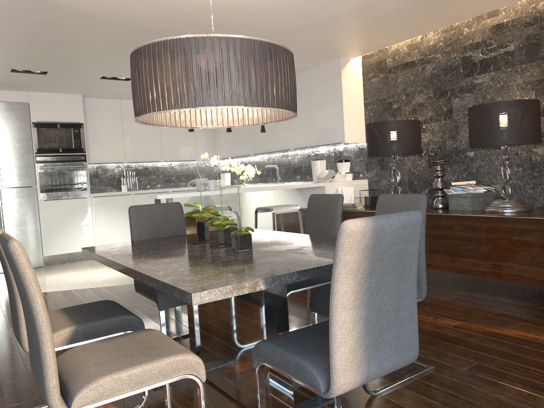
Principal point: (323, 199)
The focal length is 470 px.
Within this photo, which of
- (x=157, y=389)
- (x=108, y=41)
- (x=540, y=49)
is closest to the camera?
(x=157, y=389)

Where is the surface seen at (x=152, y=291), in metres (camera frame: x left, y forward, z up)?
(1.03, 2.80, -0.55)

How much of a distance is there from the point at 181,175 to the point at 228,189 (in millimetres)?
4153

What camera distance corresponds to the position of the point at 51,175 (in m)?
6.79

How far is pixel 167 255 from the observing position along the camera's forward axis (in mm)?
2237

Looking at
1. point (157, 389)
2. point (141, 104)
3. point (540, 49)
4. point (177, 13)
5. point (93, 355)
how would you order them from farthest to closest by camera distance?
point (540, 49), point (177, 13), point (157, 389), point (141, 104), point (93, 355)

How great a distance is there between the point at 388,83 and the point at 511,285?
112 inches

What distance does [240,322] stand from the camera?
220 cm

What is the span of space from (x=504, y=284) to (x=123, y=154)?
6.24 meters

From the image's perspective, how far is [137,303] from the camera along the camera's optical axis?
4356mm

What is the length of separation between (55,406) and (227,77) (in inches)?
53.0

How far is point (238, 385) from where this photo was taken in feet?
7.48

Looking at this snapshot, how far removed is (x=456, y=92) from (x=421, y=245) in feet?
9.26

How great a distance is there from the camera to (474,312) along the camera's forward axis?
11.5 feet

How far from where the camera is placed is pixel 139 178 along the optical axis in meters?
8.11

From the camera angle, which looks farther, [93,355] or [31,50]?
[31,50]

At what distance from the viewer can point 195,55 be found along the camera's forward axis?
1.97m

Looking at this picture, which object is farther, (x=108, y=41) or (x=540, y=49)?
(x=108, y=41)

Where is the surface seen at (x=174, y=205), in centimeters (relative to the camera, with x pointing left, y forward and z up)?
(106, 333, -4)

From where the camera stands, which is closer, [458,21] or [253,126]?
[458,21]

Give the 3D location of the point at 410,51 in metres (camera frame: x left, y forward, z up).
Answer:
(-0.98, 5.28, 1.67)

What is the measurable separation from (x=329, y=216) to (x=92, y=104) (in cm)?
579

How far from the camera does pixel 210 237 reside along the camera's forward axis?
2.44 m
